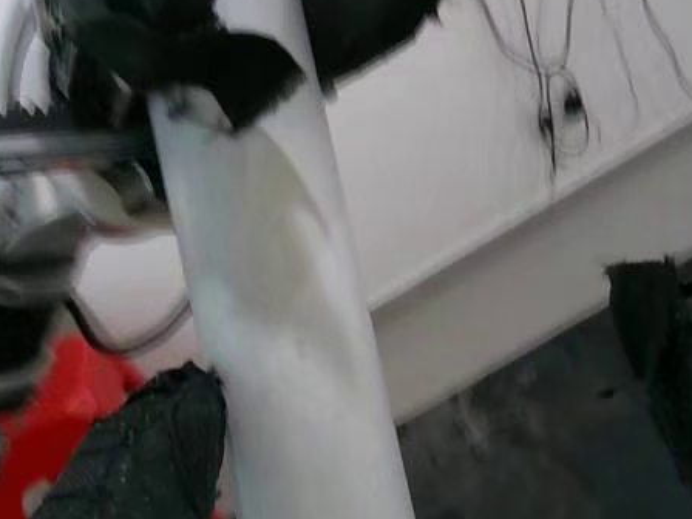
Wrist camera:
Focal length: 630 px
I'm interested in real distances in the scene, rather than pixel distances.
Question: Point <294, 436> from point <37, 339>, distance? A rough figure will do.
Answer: 0.23 meters

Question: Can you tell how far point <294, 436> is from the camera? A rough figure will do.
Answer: 0.10 meters

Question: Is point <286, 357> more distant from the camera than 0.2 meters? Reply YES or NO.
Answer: NO

